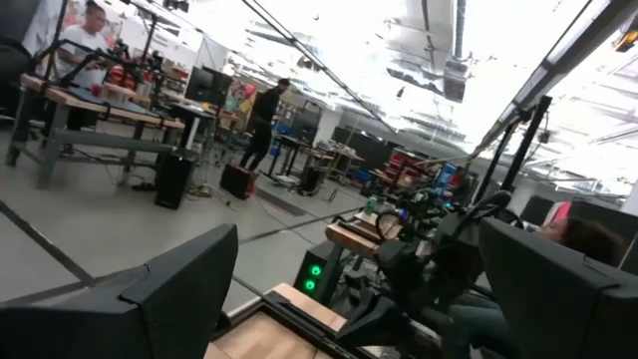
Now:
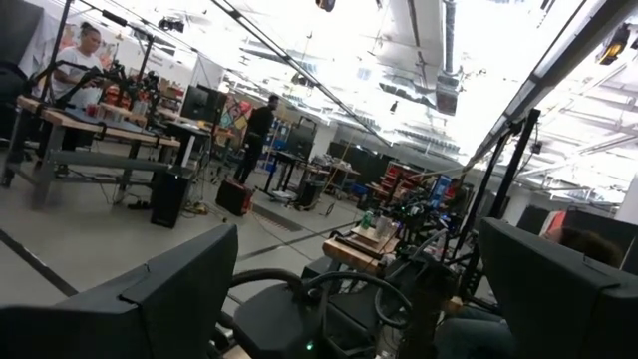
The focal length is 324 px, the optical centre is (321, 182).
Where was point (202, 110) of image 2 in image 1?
[207, 92]
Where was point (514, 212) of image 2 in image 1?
[519, 202]
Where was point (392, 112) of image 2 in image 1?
[398, 98]
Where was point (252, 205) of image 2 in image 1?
[256, 189]
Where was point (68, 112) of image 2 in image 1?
[72, 91]
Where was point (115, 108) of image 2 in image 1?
[119, 88]
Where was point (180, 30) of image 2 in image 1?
[185, 10]
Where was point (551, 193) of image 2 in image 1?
[557, 184]
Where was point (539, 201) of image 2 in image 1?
[544, 192]
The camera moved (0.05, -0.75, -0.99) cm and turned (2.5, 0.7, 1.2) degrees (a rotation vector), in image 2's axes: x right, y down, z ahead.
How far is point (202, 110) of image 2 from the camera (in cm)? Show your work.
In image 1: (207, 92)
Lens distortion: small
Corrected for the turn = (207, 92) rotated by (-2.5, -0.7, -1.2) degrees = (202, 109)
Parallax in y = 109 − 110 = -1 px, too small to triangulate
Depth ≈ 481.9 cm
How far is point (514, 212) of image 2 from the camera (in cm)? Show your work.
In image 1: (519, 202)
Lens distortion: small
Corrected for the turn = (519, 202) rotated by (-2.5, -0.7, -1.2) degrees = (515, 212)
Parallax in x = 515 − 514 = 1 px, too small to triangulate
Depth ≈ 530.4 cm
